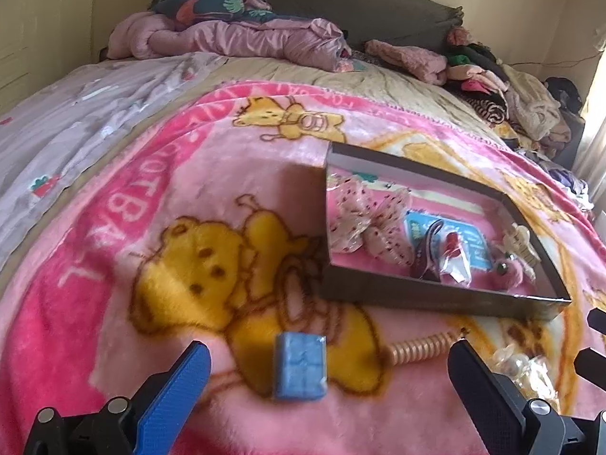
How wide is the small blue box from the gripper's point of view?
approx. 1.3 in

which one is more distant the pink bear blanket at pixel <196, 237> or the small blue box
the pink bear blanket

